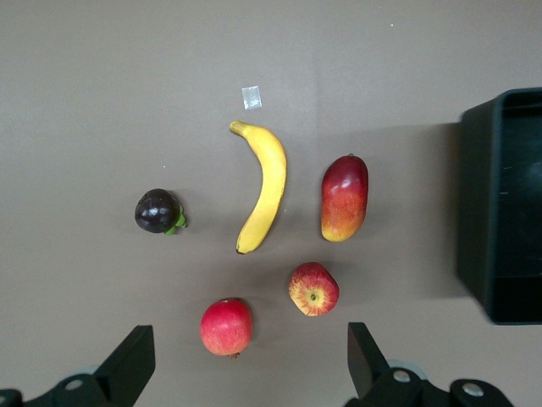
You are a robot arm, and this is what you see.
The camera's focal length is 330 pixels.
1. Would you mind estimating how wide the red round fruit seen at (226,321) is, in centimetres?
Approximately 7.4 cm.
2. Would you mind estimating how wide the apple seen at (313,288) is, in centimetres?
Approximately 6.2 cm.
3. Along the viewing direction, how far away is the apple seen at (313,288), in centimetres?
Estimated at 44.8 cm.
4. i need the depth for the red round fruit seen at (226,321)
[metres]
I'd say 0.461 m.
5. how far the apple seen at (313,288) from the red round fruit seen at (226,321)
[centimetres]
It comes to 13.2 cm.
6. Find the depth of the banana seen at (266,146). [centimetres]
Around 44.5 cm.
